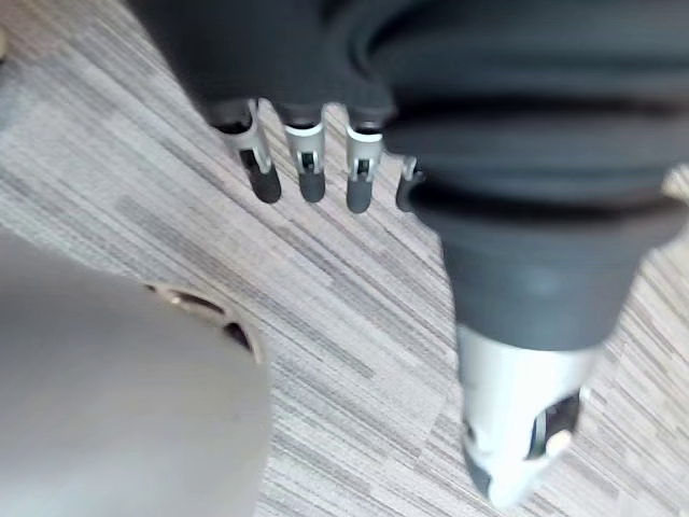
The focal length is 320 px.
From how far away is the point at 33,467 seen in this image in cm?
11.1

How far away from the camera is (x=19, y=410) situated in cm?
11.2

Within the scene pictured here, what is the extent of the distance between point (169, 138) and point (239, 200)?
0.483ft

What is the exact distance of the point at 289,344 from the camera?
0.56 m

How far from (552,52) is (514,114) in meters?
0.02

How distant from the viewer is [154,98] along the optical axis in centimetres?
53.9

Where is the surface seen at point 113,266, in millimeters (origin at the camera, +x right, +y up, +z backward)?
(-356, 3, -483)

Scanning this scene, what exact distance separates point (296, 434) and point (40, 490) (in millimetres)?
484

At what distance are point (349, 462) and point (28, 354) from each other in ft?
1.86

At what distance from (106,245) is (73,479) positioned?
0.46 metres

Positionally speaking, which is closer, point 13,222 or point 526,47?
point 526,47

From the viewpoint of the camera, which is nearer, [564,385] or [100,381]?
[100,381]

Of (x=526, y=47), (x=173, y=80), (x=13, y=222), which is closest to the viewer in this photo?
(x=526, y=47)

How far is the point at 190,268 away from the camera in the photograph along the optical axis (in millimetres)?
521

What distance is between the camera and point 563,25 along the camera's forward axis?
0.08 meters

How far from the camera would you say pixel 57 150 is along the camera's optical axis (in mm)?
476

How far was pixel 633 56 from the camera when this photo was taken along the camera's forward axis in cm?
8.5

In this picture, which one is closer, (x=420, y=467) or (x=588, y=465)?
(x=420, y=467)

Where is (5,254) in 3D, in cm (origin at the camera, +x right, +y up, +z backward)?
(-15.6, 0.6, -14.4)

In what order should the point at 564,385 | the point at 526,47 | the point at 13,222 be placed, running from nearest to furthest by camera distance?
1. the point at 526,47
2. the point at 564,385
3. the point at 13,222

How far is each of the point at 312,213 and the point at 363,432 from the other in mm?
417

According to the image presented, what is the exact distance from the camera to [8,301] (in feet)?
0.41

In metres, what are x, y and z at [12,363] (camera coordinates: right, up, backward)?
(-0.123, -0.034, -0.115)
